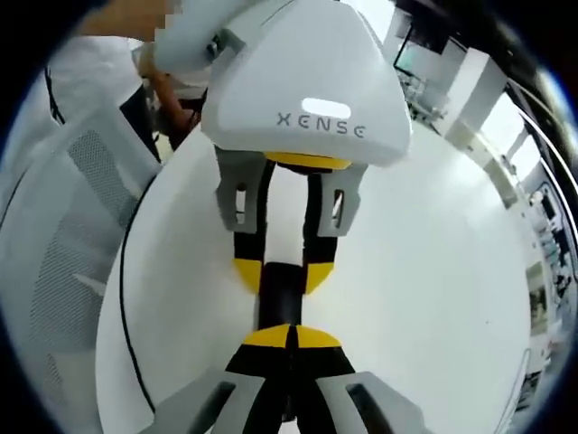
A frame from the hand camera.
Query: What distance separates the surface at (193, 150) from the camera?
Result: Roughly 25.3 cm from the viewpoint.
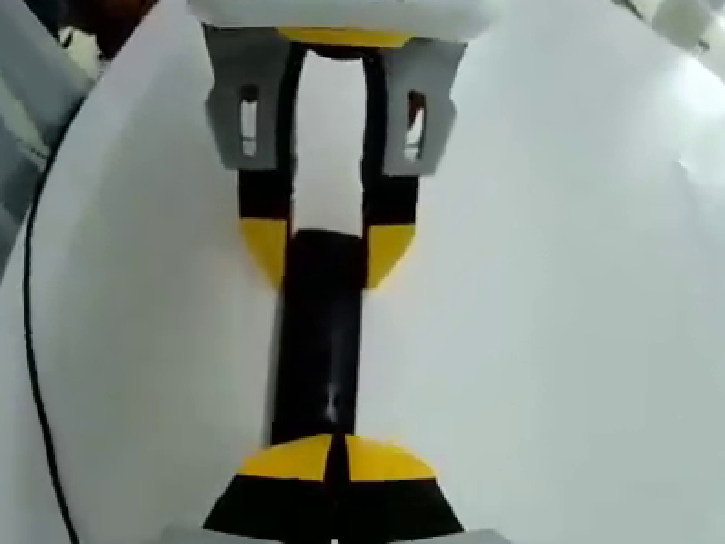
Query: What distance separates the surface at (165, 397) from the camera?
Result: Roughly 16.3 cm from the viewpoint.
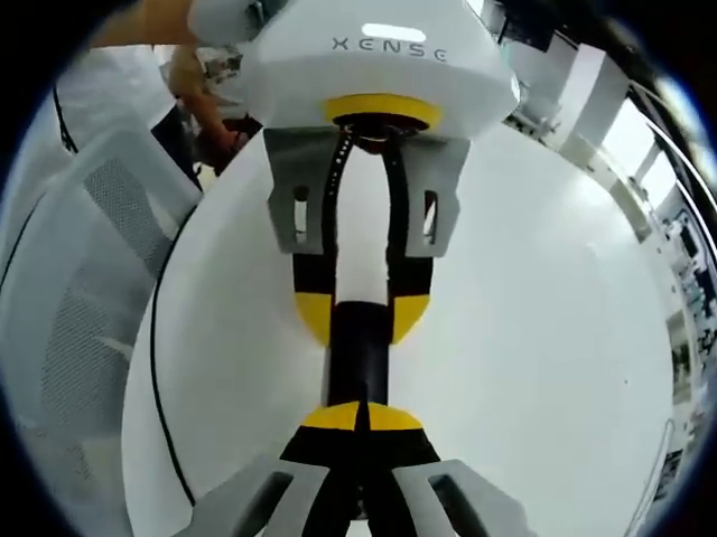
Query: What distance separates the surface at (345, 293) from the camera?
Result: Roughly 18.3 cm from the viewpoint.
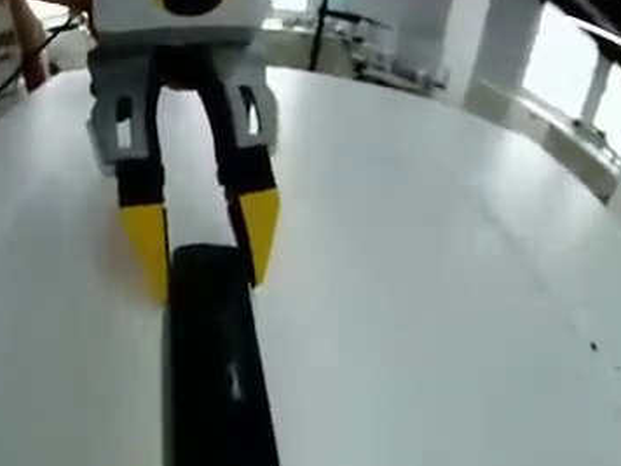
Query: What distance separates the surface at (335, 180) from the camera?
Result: Roughly 32.2 cm from the viewpoint.
